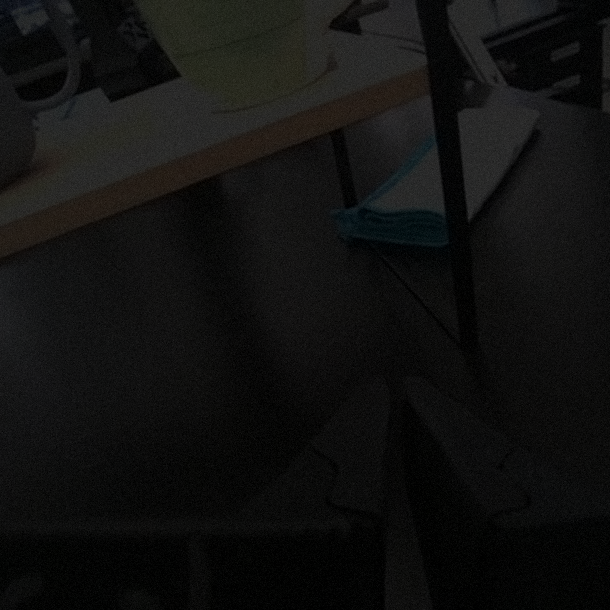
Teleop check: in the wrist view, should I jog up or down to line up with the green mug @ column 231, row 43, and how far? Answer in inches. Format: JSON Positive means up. {"up_in": 3.2}
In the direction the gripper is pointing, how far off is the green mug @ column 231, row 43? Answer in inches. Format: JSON {"answer_in": 5.7}
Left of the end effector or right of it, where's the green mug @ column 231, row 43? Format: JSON {"answer": "left"}
